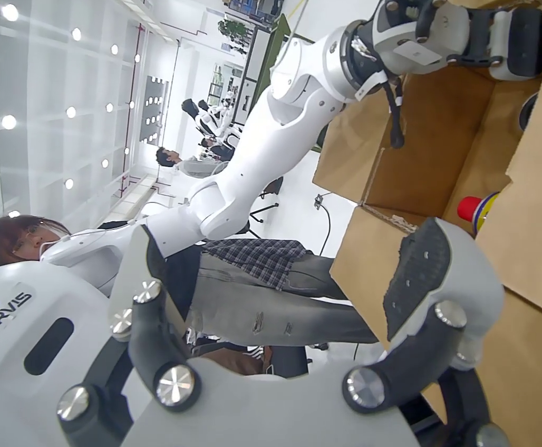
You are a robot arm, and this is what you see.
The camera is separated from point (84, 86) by 4.30 m.
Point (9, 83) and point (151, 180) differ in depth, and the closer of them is point (9, 83).
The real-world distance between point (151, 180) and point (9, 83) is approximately 2.79 m.
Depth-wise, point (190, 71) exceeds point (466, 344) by 5.14 m.
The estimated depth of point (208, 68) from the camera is 5.19 m.
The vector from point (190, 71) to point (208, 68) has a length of 0.40 m.
